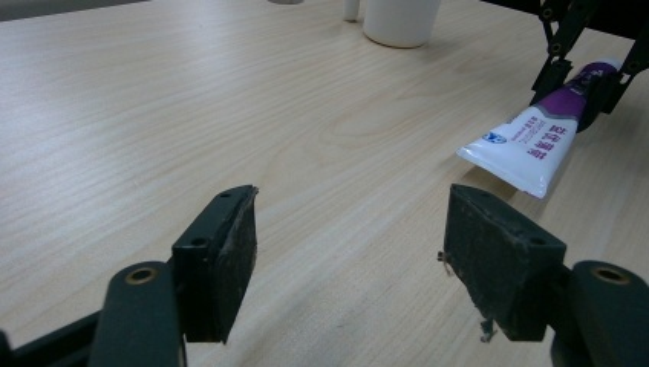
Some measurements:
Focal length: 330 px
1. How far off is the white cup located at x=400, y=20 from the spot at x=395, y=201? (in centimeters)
21.6 centimetres
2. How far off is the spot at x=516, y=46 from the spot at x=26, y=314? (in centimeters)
44.7 centimetres
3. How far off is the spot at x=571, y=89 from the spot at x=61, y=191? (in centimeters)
31.0 centimetres
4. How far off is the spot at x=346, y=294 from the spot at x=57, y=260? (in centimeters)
11.8 centimetres
